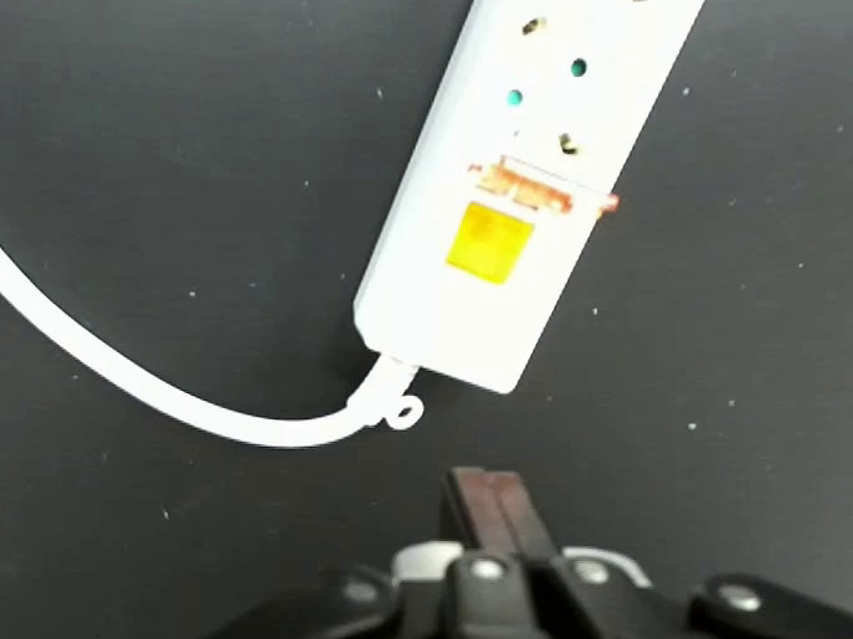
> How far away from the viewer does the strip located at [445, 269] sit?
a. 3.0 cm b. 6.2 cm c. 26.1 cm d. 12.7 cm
c
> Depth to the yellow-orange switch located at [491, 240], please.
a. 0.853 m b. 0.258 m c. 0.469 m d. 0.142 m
b
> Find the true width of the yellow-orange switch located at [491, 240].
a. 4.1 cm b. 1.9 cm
b
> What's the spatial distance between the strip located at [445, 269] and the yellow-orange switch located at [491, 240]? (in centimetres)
1.5 cm
